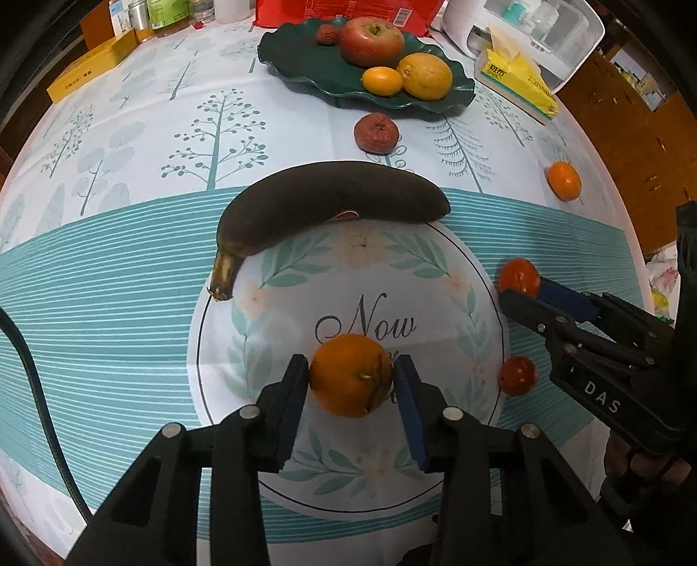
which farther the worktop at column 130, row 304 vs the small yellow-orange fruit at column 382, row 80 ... the small yellow-orange fruit
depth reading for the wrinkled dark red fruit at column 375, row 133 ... 158 millimetres
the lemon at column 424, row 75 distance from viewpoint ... 173 millimetres
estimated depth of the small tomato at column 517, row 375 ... 137 millimetres
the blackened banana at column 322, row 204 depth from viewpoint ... 137 millimetres
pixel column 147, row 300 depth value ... 128 millimetres
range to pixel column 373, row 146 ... 165 millimetres
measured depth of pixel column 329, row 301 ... 148 millimetres
